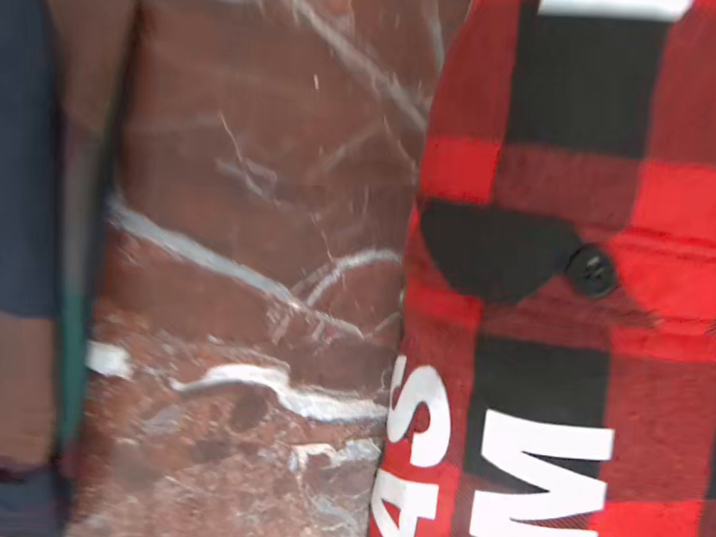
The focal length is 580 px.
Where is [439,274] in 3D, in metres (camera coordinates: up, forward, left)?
(-0.002, 0.170, -0.024)

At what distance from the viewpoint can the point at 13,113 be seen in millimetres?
203

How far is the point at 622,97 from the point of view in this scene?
0.146m

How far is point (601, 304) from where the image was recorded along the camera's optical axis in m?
0.153

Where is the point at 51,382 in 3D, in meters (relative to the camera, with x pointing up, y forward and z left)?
(-0.038, 0.219, 0.109)

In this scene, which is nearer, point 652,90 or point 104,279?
point 652,90

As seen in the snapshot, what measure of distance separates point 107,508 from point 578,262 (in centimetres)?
20.5

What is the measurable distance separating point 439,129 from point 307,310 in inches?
3.55

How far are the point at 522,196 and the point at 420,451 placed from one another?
0.258 ft

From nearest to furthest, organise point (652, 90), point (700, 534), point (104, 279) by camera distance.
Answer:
point (652, 90) → point (700, 534) → point (104, 279)

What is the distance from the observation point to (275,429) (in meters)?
0.232

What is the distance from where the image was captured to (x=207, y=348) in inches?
9.25

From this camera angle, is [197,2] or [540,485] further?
[197,2]

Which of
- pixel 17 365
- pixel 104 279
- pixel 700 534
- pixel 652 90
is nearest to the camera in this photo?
pixel 652 90

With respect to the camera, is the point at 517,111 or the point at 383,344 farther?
the point at 383,344

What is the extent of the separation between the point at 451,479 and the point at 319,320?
81mm

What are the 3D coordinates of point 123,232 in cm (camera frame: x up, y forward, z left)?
(1.4, 23.8, 9.2)

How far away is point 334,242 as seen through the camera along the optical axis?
225mm

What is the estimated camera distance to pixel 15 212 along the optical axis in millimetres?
210

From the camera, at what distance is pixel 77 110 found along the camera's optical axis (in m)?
0.215

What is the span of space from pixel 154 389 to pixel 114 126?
0.317ft

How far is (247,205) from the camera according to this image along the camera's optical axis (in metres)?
0.230

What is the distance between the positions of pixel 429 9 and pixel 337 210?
7.9cm
